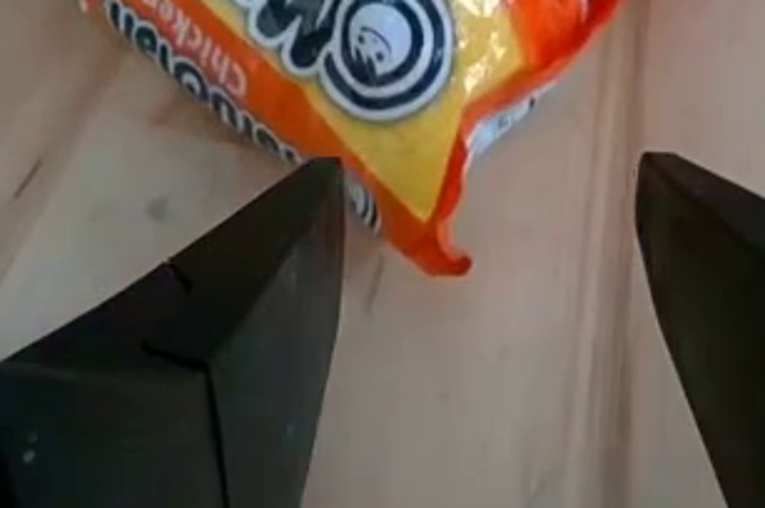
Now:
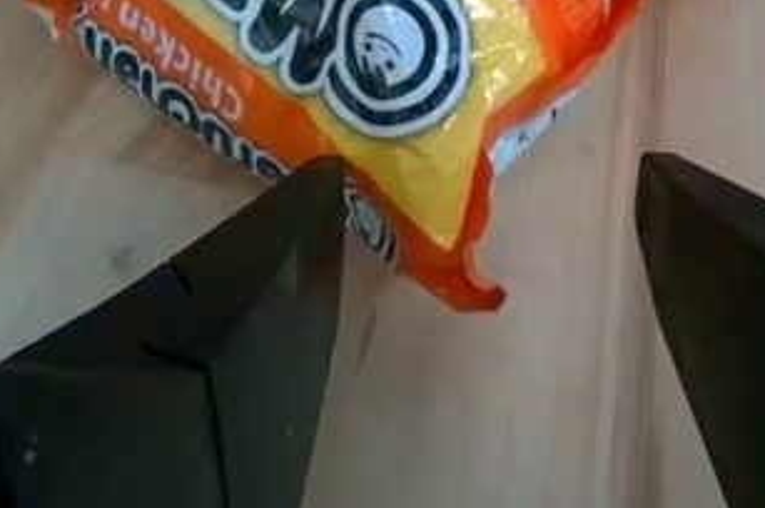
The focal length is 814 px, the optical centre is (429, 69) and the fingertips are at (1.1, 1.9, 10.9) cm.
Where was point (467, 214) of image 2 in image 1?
[442, 192]
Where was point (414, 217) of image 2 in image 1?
[395, 192]
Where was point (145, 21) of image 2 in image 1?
[165, 1]
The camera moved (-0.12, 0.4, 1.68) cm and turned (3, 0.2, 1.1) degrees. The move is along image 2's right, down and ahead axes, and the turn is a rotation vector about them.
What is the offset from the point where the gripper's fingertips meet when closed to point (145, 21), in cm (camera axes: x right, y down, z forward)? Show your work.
Same point in image 1: (165, 1)
Lens distortion: small
With the camera's turn undone = (165, 1) rotated by (-3, -0.2, -1.1) degrees = (162, 49)
Parallax in y = 49 - 21 = 28 px
Pixels from centre = 49 - 69 = -20 px
Depth = (focal length · move down - pixels from centre · move ahead) / parallax = (814 · 0.4 - (-20) · 1.68) / 28 = (325.6 - (-33.6)) / 28 = 359.2 / 28 = 12.8 cm
Right of the camera = (x - centre x) · depth / focal length = (145 - 429) · 12.8 / 814 = -4.5 cm
Down from the camera = (y - centre y) · depth / focal length = (21 - 69) · 12.8 / 814 = -0.8 cm
From the fingertips = (right, down, depth) - fingertips = (-4.5, -0.8, 12.8) - (1.1, 1.9, 10.9) = (-5.6, -2.7, 1.9) cm
Between the fingers? no
